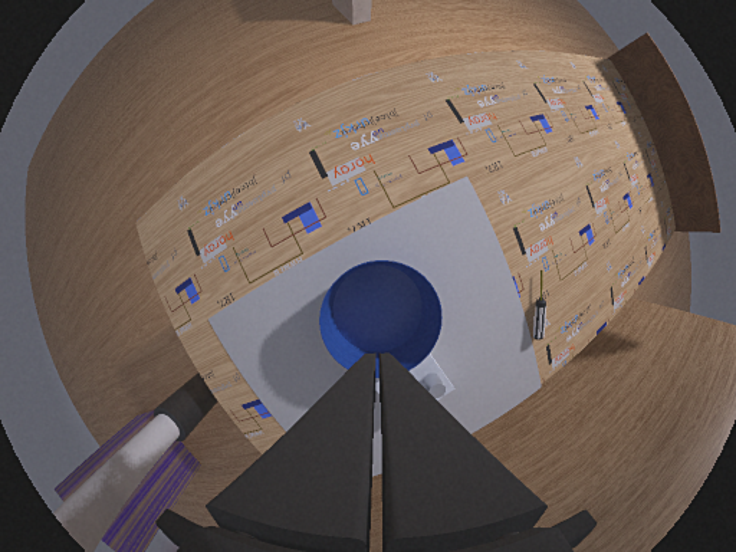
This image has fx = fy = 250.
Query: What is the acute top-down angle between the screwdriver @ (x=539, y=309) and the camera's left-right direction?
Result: about 84 deg
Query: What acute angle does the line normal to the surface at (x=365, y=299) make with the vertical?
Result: about 0 deg
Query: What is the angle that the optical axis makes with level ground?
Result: about 84 deg
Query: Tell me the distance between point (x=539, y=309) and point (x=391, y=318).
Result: about 238 mm
